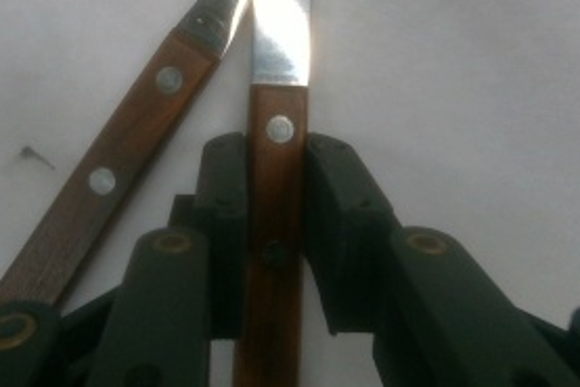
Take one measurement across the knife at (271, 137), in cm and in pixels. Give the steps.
True size ~ 1.1 cm
Opposite edges: (247, 136), (304, 139)
Size in the image = sqrt((304 - 247)**2 + (139 - 136)**2) = 57 px
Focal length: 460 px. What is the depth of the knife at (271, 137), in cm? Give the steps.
Distance from the camera = focal length * true size / size in the image = 460 * 1.1 / 57 = 8.9 cm
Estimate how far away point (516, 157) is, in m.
0.109
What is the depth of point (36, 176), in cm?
11.1
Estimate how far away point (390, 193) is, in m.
0.110
